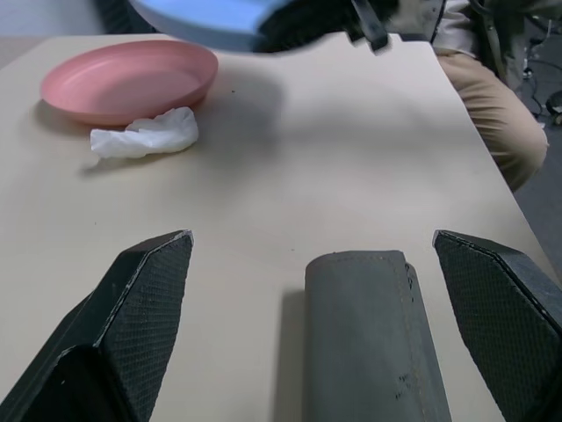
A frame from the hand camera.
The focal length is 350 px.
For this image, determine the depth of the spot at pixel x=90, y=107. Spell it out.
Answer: Thirty-eight centimetres
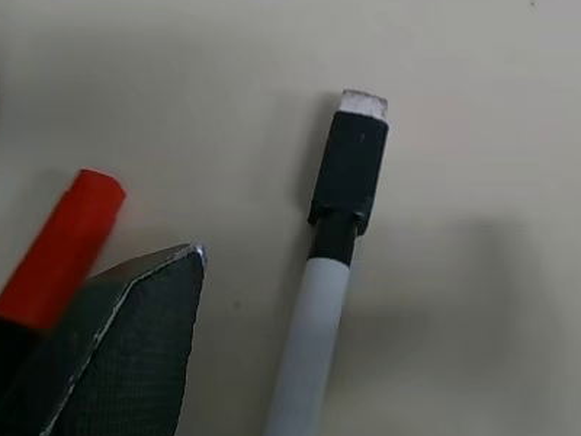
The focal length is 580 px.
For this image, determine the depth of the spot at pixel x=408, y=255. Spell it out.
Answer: Thirteen centimetres
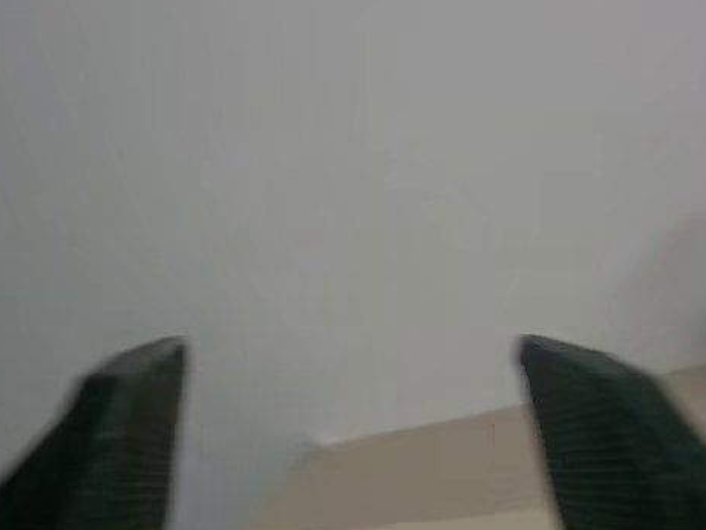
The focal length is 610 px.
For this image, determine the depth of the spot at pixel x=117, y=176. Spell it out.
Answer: Seventy-five centimetres
